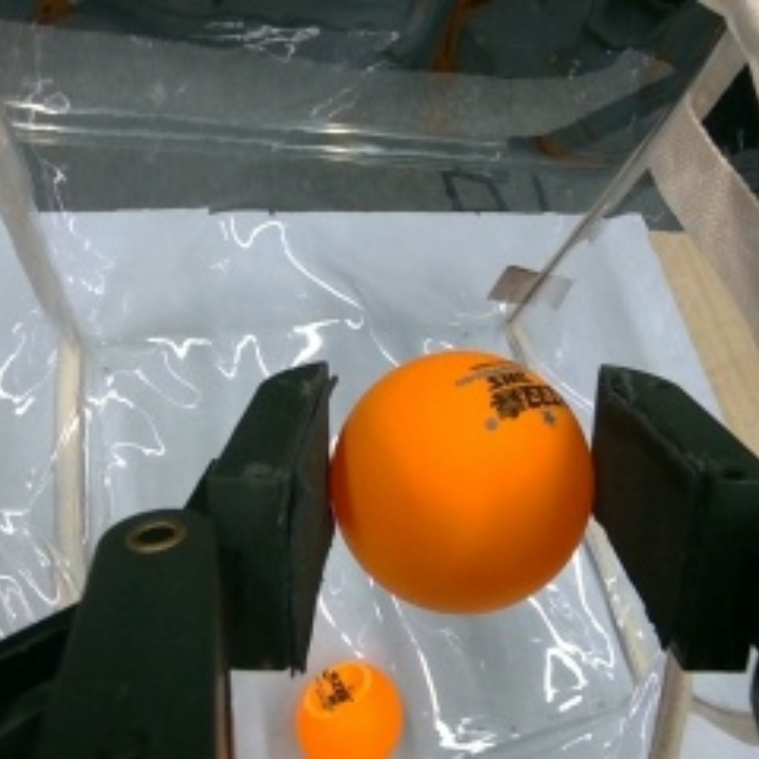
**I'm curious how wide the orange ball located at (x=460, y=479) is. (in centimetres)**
3

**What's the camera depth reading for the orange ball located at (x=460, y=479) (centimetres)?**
8

